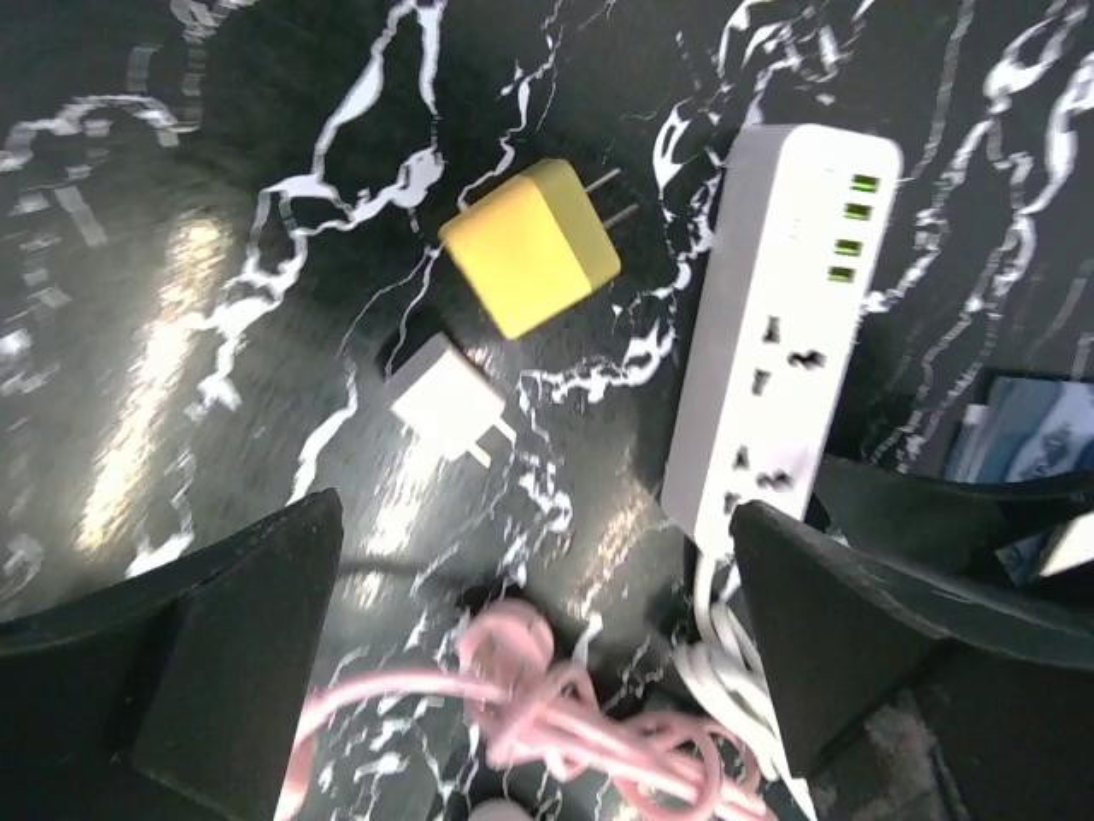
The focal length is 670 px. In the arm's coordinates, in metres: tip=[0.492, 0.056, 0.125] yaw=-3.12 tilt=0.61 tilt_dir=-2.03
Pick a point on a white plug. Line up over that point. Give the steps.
White plug: at (438, 394)
Spot straight below the gripper: (471, 402)
Offset right in the image ≈ -0.011 m
Offset up in the image ≈ 0.003 m
Image right, in the arm's axes = (cos(yaw), sin(yaw)) = (cos(-3.12), sin(-3.12)) = (-1.000, -0.022)
Image up, in the arm's axes = (-sin(yaw), cos(yaw)) = (0.022, -1.000)
Move = offset right × image right + offset up × image up = -0.011 × (-1.000, -0.022) + 0.003 × (0.022, -1.000) = (0.011, -0.003) m
New position = tip + move = (0.492, 0.056) + (0.011, -0.003) = (0.503, 0.053) m
Length of the move = √(0.011² + (-0.003)²) = 0.011 m
Lined up to begin with (within 0.02 m)? 0.011 < 0.02, so yes
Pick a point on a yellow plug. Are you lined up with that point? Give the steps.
Yellow plug: at (530, 247)
Spot straight below the gripper: (471, 402)
Offset right in the image ≈ 0.018 m
Offset up in the image ≈ 0.049 m
Image right, in the arm's axes = (cos(yaw), sin(yaw)) = (cos(-3.12), sin(-3.12)) = (-1.000, -0.022)
Image up, in the arm's axes = (-sin(yaw), cos(yaw)) = (0.022, -1.000)
Move = offset right × image right + offset up × image up = 0.018 × (-1.000, -0.022) + 0.049 × (0.022, -1.000) = (-0.017, -0.049) m
New position = tip + move = (0.492, 0.056) + (-0.017, -0.049) = (0.475, 0.007) m
Length of the move = √((-0.017)² + (-0.049)²) = 0.052 m
Lined up (within 0.02 m)? 0.052 ≥ 0.02, so no
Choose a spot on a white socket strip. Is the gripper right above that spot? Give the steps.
White socket strip: at (811, 189)
Spot straight below the gripper: (471, 402)
Offset right in the image ≈ 0.111 m
Offset up in the image ≈ 0.068 m
Image right, in the arm's axes = (cos(yaw), sin(yaw)) = (cos(-3.12), sin(-3.12)) = (-1.000, -0.022)
Image up, in the arm's axes = (-sin(yaw), cos(yaw)) = (0.022, -1.000)
Move = offset right × image right + offset up × image up = 0.111 × (-1.000, -0.022) + 0.068 × (0.022, -1.000) = (-0.110, -0.070) m
New position = tip + move = (0.492, 0.056) + (-0.110, -0.070) = (0.382, -0.014) m
Length of the move = √((-0.110)² + (-0.070)²) = 0.130 m
Lined up (within 0.02 m)? 0.130 ≥ 0.02, so no
